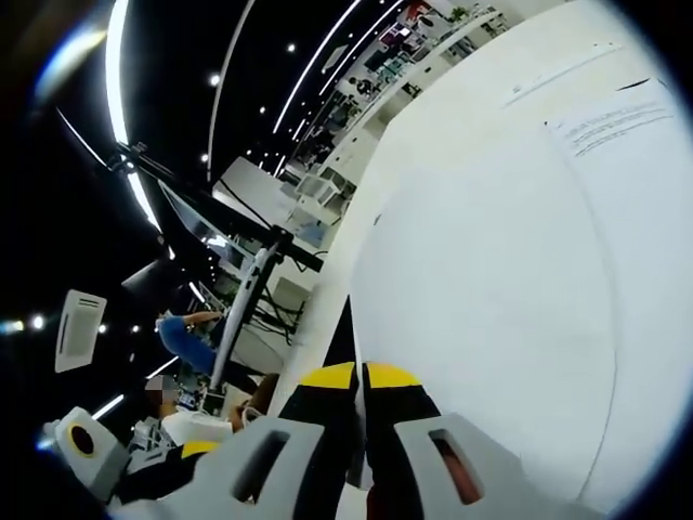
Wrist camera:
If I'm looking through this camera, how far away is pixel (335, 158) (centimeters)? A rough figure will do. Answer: 260 centimeters
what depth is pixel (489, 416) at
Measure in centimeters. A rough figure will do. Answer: 8 centimeters
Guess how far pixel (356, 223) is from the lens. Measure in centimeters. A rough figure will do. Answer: 46 centimeters
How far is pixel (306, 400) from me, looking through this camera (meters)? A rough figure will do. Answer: 0.07 meters
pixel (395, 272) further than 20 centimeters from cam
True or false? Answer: true
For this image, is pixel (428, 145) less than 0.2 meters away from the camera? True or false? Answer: false
